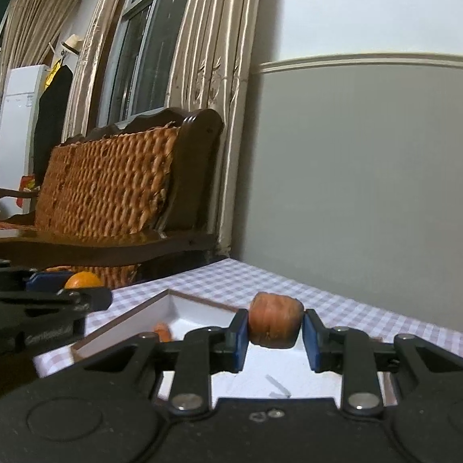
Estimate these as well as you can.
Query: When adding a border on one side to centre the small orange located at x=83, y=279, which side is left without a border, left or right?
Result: Right
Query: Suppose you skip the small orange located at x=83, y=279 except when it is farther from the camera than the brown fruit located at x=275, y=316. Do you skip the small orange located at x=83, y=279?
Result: No
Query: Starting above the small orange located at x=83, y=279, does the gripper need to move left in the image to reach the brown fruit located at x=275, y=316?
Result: No
